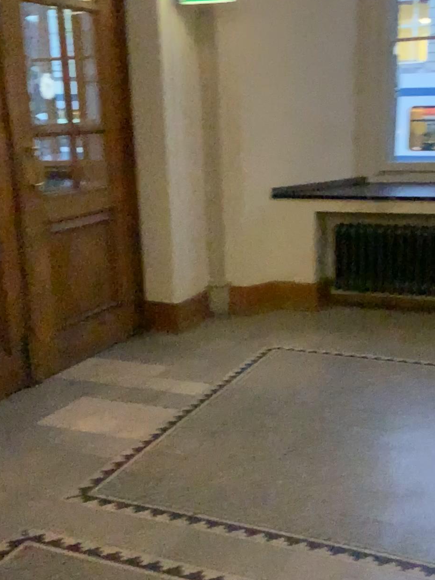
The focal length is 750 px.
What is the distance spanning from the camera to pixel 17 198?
13.6 ft

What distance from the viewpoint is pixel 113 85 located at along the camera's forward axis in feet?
16.0

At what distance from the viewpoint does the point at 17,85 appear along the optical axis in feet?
13.4

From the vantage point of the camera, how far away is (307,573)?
2.42 meters

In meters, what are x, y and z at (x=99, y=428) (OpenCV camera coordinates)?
(-0.57, 0.67, 3.65)

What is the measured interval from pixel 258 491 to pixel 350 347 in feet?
6.30

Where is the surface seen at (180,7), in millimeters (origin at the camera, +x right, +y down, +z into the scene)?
(-242, -1869, 5047)

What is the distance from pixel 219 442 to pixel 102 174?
2.16m

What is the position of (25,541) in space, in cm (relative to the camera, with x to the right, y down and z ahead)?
(-69, 90, 268)

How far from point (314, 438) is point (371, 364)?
3.60ft

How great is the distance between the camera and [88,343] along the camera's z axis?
4823 millimetres

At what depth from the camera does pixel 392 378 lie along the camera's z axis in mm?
4165

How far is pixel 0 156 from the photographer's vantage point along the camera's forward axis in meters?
4.01

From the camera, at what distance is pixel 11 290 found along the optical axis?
4.14 meters

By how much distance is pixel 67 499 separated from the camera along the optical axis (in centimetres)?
298
